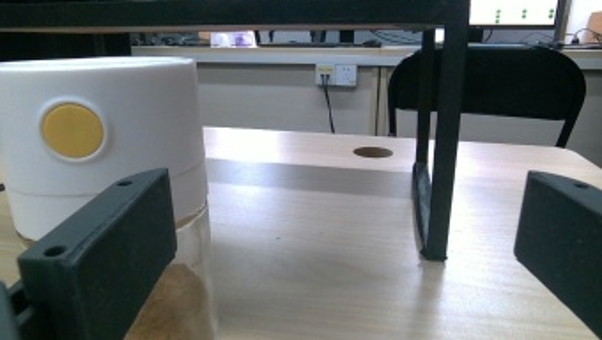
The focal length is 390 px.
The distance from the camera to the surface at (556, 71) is 89.8 cm.
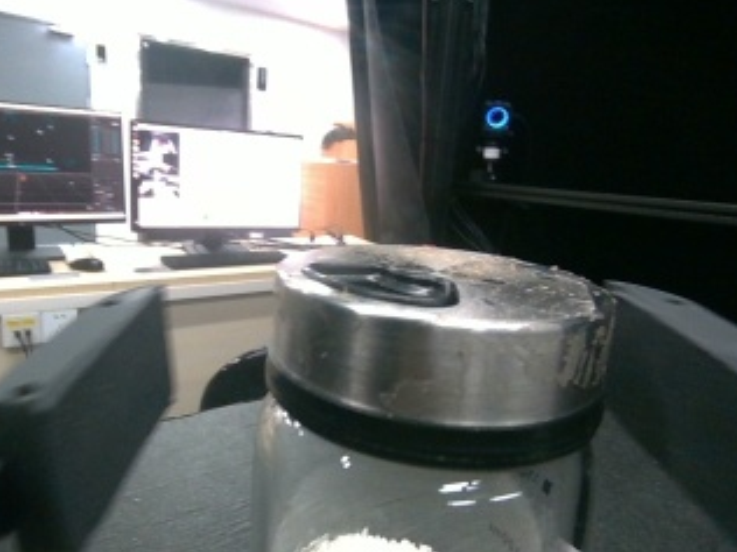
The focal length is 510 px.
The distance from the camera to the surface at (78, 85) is 263.1 cm.
